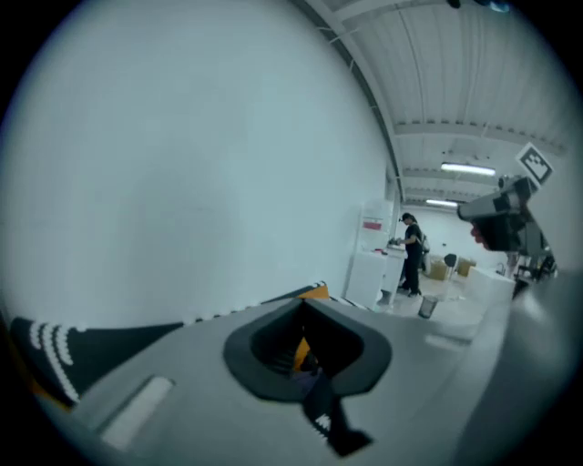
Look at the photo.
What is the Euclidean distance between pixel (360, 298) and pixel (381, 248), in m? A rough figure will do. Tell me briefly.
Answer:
A straight line from pixel (360, 298) to pixel (381, 248) would be 0.54 m long.
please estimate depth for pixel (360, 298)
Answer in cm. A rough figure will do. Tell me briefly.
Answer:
The camera sees pixel (360, 298) at a depth of 122 cm.
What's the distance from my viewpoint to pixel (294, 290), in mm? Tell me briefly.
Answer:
Measured from the camera, pixel (294, 290) is 745 mm away.
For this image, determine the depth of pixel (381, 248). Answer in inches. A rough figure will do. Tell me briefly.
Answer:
Pixel (381, 248) appears at a camera distance of 48 in.
